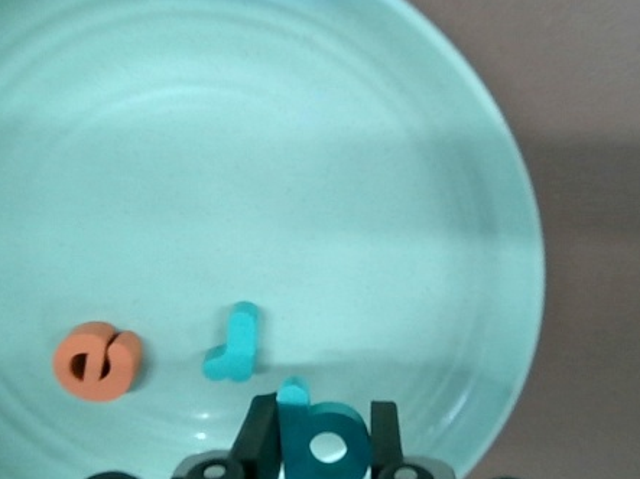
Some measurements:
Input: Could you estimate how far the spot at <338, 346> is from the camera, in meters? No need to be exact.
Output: 0.19 m
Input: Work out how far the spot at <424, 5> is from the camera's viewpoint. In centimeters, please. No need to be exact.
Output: 16 cm
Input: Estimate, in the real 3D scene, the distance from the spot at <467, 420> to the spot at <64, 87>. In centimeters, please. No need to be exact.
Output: 16 cm
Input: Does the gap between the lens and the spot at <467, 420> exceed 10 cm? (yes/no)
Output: Yes
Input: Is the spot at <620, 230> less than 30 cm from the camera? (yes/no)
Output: Yes
